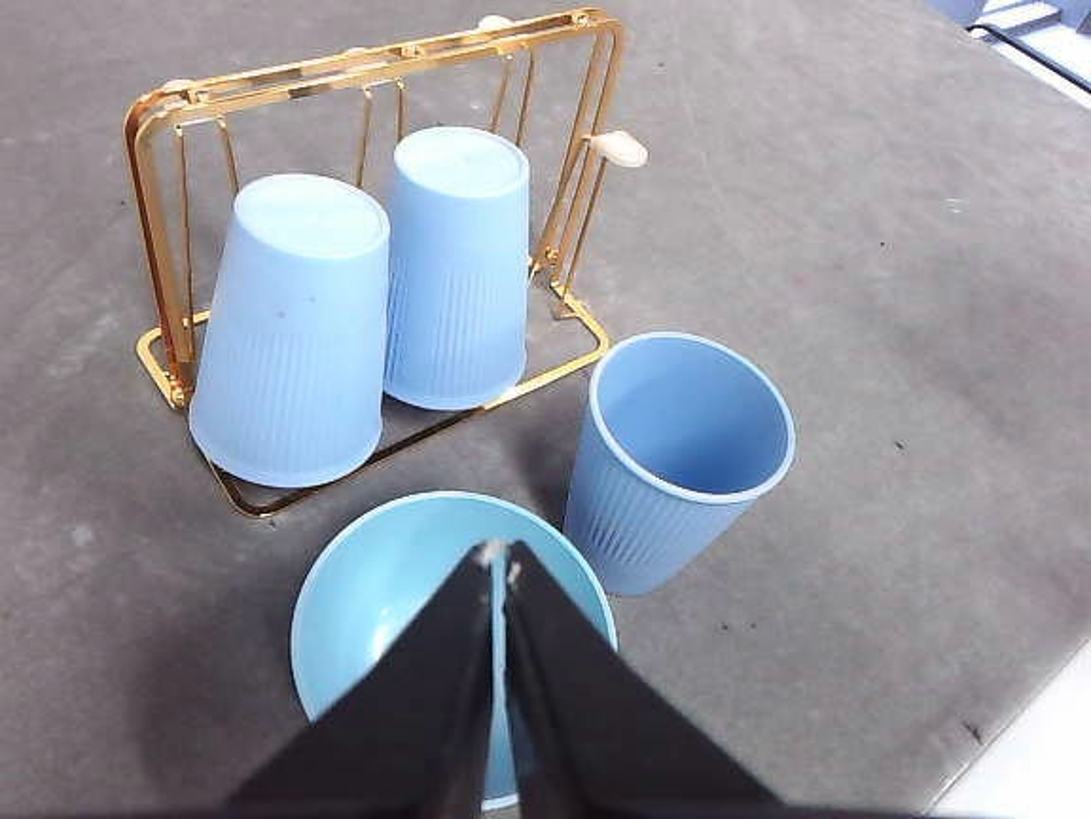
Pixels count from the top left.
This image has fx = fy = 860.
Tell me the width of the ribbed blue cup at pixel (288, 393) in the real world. The ribbed blue cup at pixel (288, 393): about 6.7 cm.
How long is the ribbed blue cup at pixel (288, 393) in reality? Roughly 12.4 cm at its longest.
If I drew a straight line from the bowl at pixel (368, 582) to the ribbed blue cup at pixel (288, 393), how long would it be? About 8.5 cm.
